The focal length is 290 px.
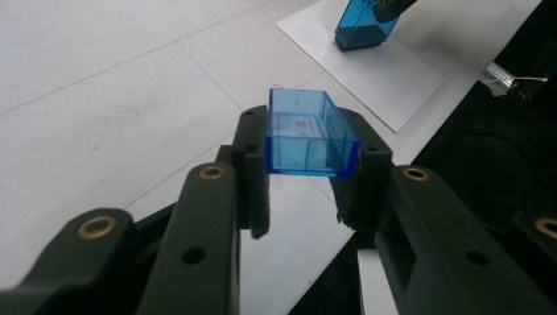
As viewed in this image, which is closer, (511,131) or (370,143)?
(370,143)

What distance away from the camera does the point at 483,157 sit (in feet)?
0.817

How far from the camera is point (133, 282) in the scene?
61 mm

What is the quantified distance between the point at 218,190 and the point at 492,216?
24.1 centimetres

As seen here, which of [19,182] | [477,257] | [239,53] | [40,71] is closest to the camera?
[477,257]

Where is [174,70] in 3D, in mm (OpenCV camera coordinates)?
(-78, -66, 214)

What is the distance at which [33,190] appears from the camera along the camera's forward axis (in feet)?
0.505

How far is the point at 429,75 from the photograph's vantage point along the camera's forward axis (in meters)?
0.290

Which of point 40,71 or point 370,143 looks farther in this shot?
point 40,71

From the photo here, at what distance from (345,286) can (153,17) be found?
0.263 metres

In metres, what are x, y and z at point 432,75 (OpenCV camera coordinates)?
(0.157, -0.084, 0.291)

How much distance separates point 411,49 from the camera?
0.994 feet

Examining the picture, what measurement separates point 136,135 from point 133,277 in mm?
143

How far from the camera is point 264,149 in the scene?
8.6 centimetres

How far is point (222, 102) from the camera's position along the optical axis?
212 mm

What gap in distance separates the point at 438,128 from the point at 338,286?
0.548 feet

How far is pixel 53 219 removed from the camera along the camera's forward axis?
0.493 ft

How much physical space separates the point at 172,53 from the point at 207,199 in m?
0.190

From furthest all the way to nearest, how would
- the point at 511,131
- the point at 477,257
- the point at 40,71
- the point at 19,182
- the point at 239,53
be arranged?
the point at 511,131
the point at 239,53
the point at 40,71
the point at 19,182
the point at 477,257

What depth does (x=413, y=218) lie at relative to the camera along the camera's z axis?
0.065 metres

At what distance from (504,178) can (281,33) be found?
228 mm

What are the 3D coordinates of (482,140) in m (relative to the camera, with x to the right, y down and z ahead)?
(0.185, -0.016, 0.259)

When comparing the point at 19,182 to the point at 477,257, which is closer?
the point at 477,257
